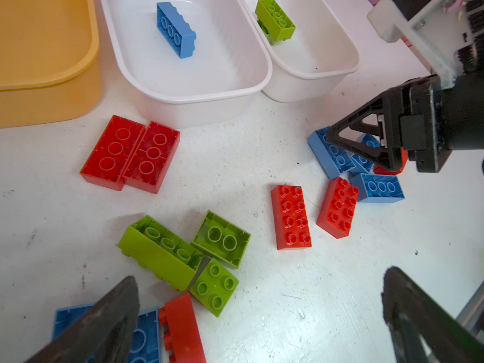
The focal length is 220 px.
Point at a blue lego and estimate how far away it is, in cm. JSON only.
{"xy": [173, 27], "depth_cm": 28.5}
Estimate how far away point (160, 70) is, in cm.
28.1
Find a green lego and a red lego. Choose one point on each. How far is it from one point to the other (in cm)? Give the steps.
Green lego: at (162, 253), depth: about 17.0 cm
Red lego: at (182, 336), depth: about 15.6 cm
Difference in the image plane: about 5.4 cm
Depth difference = 17.0 - 15.6 = 1.4 cm
Distance = sqrt(difference in the image plane^2 + depth difference^2) = sqrt(5.4^2 + 1.4^2) = 5.6 cm
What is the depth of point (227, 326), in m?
0.19
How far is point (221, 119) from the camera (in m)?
0.27
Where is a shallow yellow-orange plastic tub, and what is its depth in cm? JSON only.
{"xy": [17, 39], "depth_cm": 24.3}
